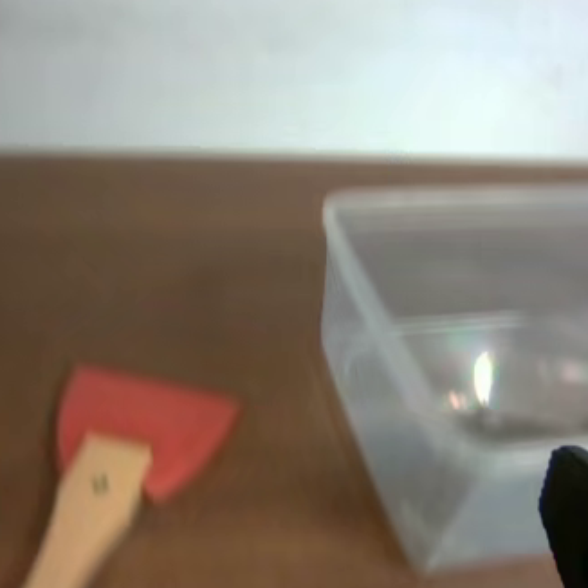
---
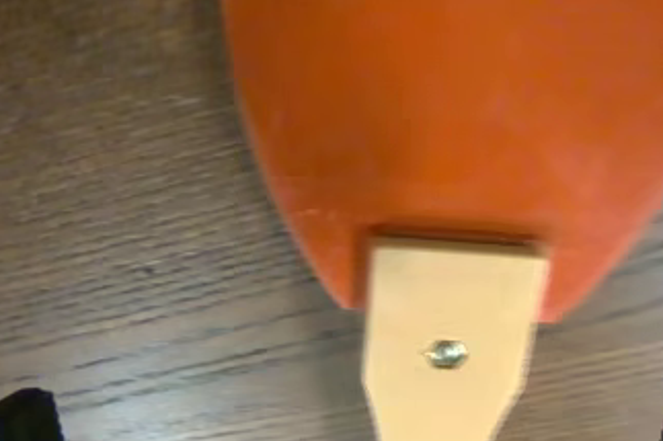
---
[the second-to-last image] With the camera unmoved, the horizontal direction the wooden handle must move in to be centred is right.
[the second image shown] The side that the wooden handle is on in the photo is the right.
